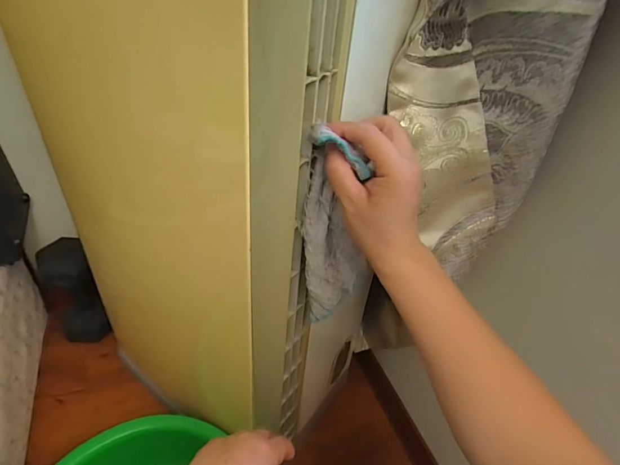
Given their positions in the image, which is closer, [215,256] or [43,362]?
[215,256]

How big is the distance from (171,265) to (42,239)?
425mm

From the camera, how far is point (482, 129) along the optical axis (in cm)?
38.5

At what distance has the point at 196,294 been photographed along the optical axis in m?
0.726

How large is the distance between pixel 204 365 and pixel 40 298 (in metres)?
0.511

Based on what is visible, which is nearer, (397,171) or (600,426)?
(397,171)

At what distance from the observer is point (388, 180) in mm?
304

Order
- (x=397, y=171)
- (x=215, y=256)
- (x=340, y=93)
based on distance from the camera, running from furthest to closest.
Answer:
1. (x=215, y=256)
2. (x=340, y=93)
3. (x=397, y=171)

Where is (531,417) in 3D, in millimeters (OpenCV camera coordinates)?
(157, 131, 283)

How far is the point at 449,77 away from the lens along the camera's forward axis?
388 millimetres

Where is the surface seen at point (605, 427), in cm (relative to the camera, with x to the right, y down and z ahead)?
(31.6, 20.8, 42.7)

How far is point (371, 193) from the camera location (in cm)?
31.2

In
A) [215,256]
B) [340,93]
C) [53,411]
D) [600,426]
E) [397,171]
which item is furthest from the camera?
[53,411]

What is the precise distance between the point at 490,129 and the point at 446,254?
14.0cm

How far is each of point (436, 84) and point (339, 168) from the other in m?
0.161

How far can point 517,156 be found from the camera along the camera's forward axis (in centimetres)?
38.4

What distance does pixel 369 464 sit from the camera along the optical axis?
0.829 m

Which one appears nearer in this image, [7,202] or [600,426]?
[600,426]

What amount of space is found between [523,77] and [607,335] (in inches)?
10.98

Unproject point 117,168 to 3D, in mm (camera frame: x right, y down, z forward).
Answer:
(-318, -107, 662)

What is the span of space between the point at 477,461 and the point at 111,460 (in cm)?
59.8

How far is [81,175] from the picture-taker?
2.126ft

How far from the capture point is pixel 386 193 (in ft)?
1.002
